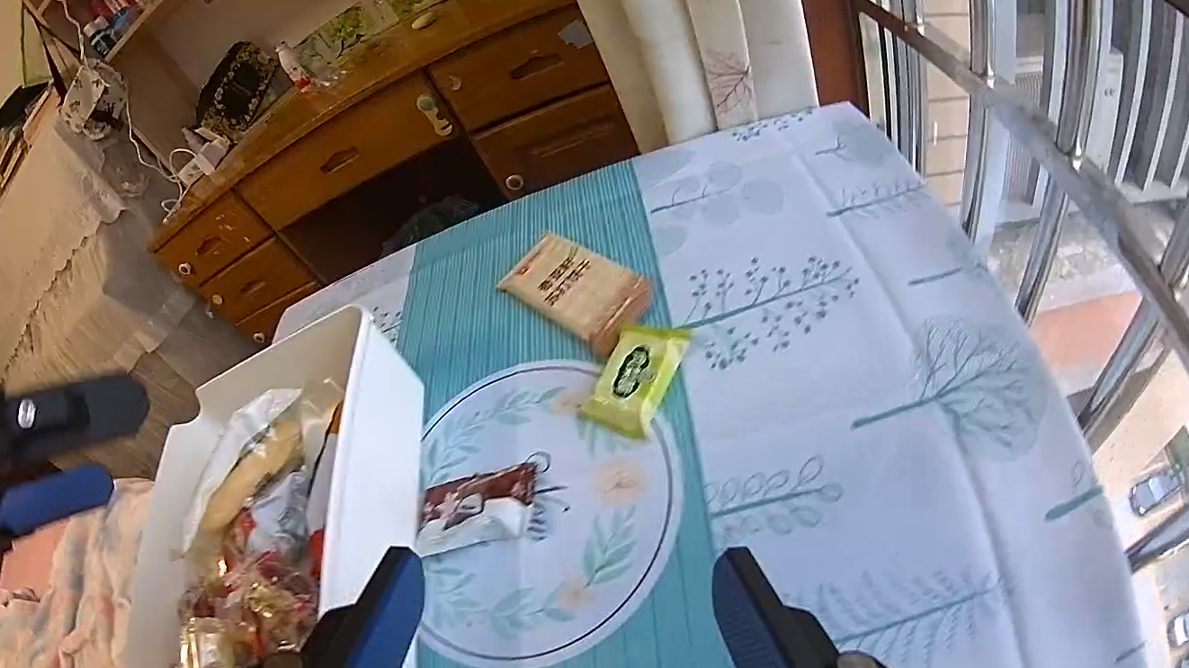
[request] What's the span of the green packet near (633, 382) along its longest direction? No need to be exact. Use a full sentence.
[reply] Measured end to end, the green packet near (633, 382) is approximately 7 cm.
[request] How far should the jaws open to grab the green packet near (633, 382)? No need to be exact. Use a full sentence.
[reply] The estimated width of the green packet near (633, 382) is 4 cm.
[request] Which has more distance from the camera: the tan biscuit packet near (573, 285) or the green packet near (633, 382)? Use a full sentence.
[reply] Of the green packet near (633, 382) and the tan biscuit packet near (573, 285), the one farther from the camera is the tan biscuit packet.
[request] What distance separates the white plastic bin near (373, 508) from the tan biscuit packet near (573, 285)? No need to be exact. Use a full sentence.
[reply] In the real scene, the white plastic bin near (373, 508) and the tan biscuit packet near (573, 285) are separated by 20 cm, point to point.
